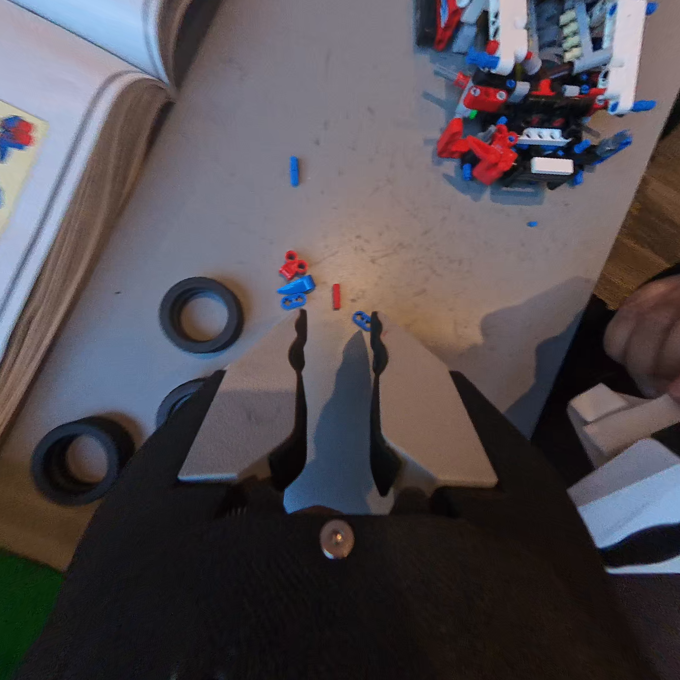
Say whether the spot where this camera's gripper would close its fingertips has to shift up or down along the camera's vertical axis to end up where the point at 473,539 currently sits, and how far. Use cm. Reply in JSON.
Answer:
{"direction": "down", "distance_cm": 5.0}

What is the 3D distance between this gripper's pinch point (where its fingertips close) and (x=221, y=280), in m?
0.077

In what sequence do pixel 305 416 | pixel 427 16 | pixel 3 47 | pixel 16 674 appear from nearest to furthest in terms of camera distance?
pixel 16 674
pixel 305 416
pixel 3 47
pixel 427 16

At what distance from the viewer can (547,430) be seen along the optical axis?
0.206m

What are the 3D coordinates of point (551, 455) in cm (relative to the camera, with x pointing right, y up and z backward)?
(15.7, -8.6, -21.2)

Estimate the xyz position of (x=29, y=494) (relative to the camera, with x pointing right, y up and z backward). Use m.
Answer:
(-0.169, -0.084, -0.155)

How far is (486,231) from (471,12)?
12.6cm

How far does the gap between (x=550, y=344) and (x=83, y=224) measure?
0.944 ft

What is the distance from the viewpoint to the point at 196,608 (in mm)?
42

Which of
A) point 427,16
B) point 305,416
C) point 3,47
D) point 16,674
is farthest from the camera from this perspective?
point 427,16

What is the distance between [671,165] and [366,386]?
1558mm

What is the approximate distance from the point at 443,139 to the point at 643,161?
0.158 meters

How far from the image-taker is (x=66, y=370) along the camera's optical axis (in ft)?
0.526

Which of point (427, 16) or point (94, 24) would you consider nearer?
point (94, 24)

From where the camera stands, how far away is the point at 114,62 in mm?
147

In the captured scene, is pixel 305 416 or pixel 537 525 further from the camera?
pixel 305 416

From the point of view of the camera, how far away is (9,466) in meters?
0.155

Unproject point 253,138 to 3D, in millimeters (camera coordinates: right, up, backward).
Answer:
(-54, 126, -178)

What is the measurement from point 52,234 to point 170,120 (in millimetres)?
96

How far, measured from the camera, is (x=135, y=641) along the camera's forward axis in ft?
0.129

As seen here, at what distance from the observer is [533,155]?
0.179 m

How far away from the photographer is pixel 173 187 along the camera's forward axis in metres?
0.172

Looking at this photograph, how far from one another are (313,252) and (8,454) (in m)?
0.203

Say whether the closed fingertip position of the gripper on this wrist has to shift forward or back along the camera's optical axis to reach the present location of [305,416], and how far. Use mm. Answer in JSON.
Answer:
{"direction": "back", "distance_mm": 62}

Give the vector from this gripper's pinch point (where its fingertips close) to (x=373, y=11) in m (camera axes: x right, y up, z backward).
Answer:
(0.022, 0.205, -0.038)

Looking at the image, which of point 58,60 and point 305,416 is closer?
point 305,416

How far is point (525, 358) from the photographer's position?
0.191 meters
